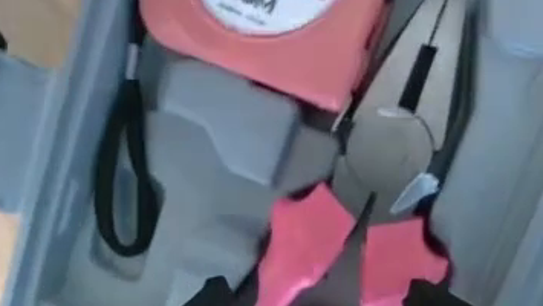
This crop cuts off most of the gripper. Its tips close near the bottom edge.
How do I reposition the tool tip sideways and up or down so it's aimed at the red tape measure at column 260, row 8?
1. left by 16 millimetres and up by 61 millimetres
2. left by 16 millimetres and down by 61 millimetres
1.
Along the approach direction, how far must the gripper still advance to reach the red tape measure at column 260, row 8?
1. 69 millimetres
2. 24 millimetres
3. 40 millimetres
2.
